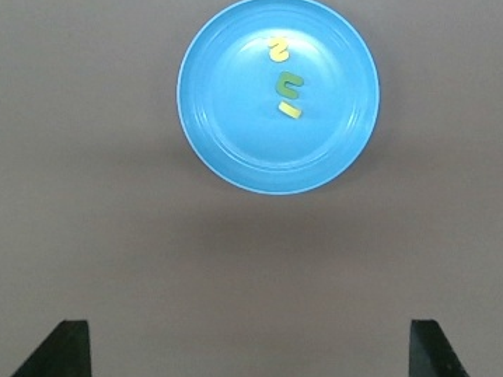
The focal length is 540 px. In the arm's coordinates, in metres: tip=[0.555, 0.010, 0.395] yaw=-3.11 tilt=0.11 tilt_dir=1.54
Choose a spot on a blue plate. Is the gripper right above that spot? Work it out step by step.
Blue plate: pixel (276, 93)
Where the gripper would land: (277, 112)
Gap right in the image ≈ 0.000 m
Gap up in the image ≈ 0.020 m
Image right, in the arm's axes = (cos(yaw), sin(yaw)) = (cos(-3.11), sin(-3.11)) = (-1.000, -0.032)
Image up, in the arm's axes = (-sin(yaw), cos(yaw)) = (0.032, -1.000)
Move = gap right × image right + gap up × image up = 0.000 × (-1.000, -0.032) + 0.020 × (0.032, -1.000) = (0.001, -0.020) m
Goal = tip + move = (0.555, 0.010) + (0.001, -0.020) = (0.556, -0.010) m
Distance to move = √(0.001² + (-0.020)²) = 0.02002 m
Lined up (within 0.02 m)? 0.02002 ≥ 0.02, so no
